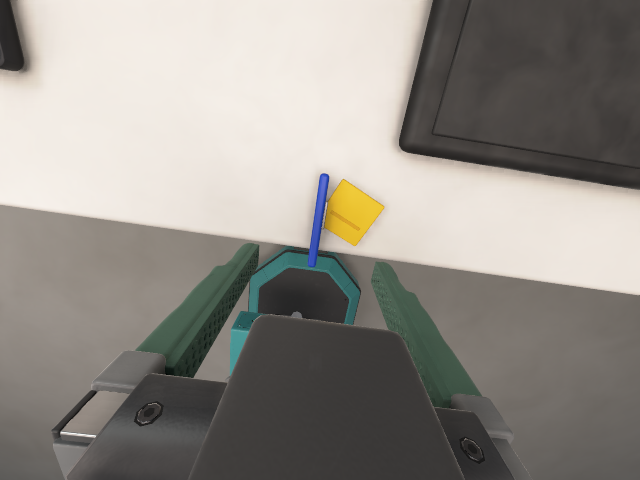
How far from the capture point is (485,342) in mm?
1223

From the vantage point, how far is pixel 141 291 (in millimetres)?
1139

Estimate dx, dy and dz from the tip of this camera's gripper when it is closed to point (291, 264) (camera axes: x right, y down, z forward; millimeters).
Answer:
(-107, 77, 740)

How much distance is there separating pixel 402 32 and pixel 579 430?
237.4cm

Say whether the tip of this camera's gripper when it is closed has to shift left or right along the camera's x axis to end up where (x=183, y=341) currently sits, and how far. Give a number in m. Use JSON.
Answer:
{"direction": "left", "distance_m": 0.042}

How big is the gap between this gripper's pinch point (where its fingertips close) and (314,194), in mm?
106

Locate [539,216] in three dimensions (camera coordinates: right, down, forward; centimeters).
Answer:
(23.8, -2.5, 25.7)

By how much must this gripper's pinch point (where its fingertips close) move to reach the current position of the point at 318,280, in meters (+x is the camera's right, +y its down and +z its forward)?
(-0.003, 0.141, 0.757)

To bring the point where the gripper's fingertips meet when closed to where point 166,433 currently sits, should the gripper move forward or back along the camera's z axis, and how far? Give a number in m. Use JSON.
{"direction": "back", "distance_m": 0.123}

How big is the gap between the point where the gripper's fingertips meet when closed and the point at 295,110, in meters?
0.152

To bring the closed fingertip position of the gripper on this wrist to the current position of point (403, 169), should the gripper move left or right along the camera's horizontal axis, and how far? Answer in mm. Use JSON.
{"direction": "right", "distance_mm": 88}

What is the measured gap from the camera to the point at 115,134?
23.4 centimetres

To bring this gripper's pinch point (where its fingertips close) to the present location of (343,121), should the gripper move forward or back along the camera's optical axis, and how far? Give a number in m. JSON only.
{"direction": "forward", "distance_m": 0.060}

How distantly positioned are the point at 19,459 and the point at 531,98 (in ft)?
10.126

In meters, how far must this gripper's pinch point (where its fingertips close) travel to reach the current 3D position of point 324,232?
0.102

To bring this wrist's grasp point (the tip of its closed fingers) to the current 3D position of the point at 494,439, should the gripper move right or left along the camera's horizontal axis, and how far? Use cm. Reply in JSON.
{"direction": "right", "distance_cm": 4.9}

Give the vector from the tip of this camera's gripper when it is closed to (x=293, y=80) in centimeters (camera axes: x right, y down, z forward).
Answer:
(-2.2, -16.2, 4.8)

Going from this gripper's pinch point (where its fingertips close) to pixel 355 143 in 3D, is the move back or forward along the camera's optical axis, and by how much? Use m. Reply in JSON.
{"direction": "forward", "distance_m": 0.066}

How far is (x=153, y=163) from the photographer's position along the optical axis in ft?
0.797

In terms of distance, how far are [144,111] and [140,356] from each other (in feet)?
0.824
